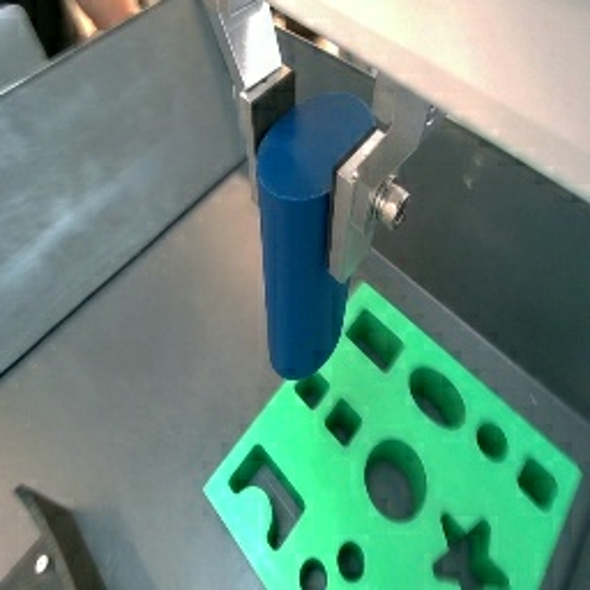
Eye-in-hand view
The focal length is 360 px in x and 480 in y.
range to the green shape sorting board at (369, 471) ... 14.1in
